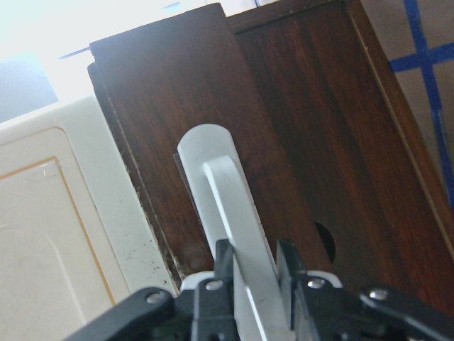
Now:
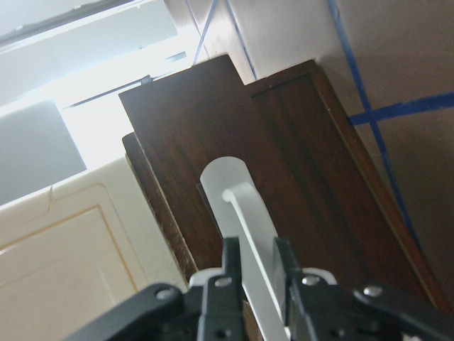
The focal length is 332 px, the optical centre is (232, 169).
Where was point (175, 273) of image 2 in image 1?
[155, 255]
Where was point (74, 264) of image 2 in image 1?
[21, 235]
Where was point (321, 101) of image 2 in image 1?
[356, 37]
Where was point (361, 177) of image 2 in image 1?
[400, 141]
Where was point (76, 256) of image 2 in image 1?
[23, 225]
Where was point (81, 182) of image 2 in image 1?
[32, 127]
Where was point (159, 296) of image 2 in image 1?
on the gripper
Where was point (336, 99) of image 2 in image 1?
[375, 37]
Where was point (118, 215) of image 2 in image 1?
[81, 173]
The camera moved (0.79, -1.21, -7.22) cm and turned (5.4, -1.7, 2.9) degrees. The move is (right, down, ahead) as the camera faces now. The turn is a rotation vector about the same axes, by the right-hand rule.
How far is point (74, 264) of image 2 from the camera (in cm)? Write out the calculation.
Match in image 1: (21, 235)
Lens distortion: small
With the camera's turn undone = (21, 235) rotated by (-5.4, 1.7, -2.9) degrees = (34, 277)
Parallax in x = 34 - 74 = -40 px
Pixels from centre = 34 - 232 = -198 px
Depth = (focal length × move right - pixels from centre × move ahead) / parallax = (332 × 0.79 - (-198) × (-7.22)) / (-40) = (262.28 - 1429.56) / (-40) = -1167.28 / (-40) = 29.2 cm
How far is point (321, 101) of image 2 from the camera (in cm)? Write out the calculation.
Match in image 1: (356, 37)
Lens distortion: small
With the camera's turn undone = (356, 37) rotated by (-5.4, 1.7, -2.9) degrees = (357, 65)
Parallax in x = 357 - 321 = 36 px
Pixels from centre = 357 - 232 = 125 px
Depth = (focal length × move right - pixels from centre × move ahead) / parallax = (332 × 0.79 - 125 × (-7.22)) / 36 = (262.28 - (-902.5)) / 36 = 1164.78 / 36 = 32.4 cm
